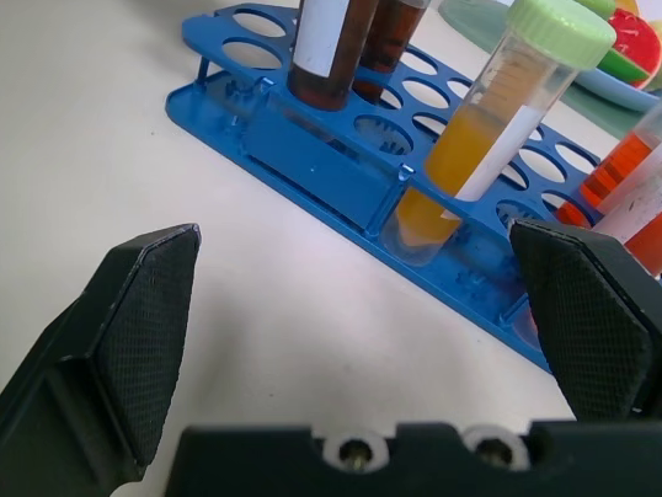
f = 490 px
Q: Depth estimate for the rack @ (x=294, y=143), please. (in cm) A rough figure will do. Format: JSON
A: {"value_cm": 21}
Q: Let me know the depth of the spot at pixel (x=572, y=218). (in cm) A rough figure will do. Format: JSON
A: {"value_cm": 23}
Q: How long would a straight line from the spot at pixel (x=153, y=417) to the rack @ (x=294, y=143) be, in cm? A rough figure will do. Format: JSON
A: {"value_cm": 15}
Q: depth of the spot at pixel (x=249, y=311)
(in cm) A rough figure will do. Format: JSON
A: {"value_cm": 18}
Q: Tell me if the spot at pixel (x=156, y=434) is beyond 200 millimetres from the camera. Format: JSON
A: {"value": false}
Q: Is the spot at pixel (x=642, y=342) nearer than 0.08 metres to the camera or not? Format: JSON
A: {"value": true}
